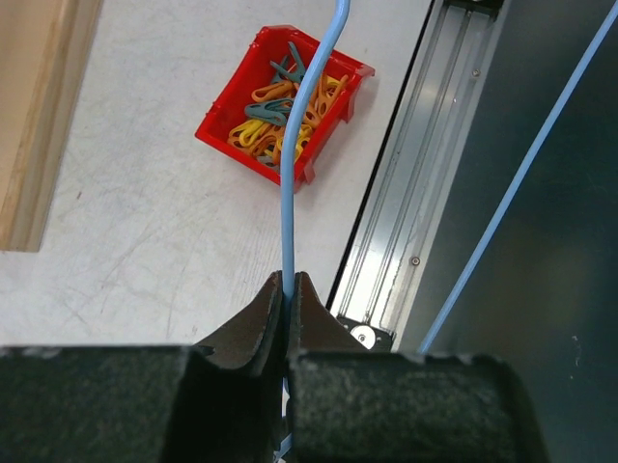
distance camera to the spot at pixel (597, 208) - 16.9 inches
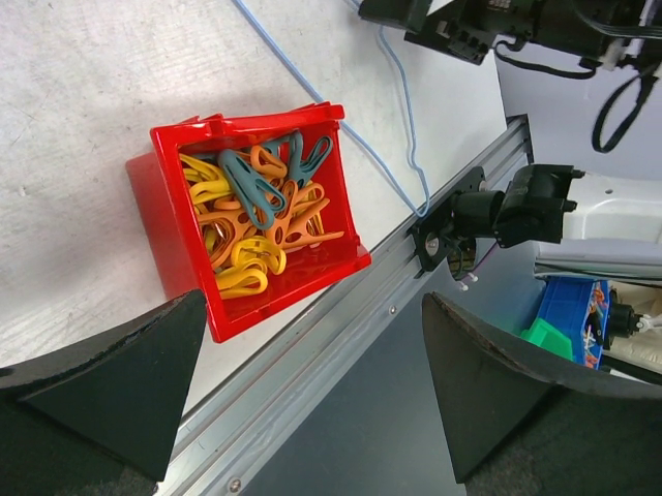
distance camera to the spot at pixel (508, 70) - 27.3 inches
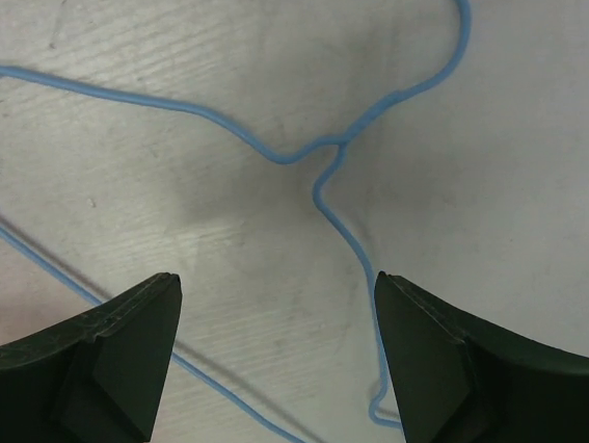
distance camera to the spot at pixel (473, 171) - 7.8 inches
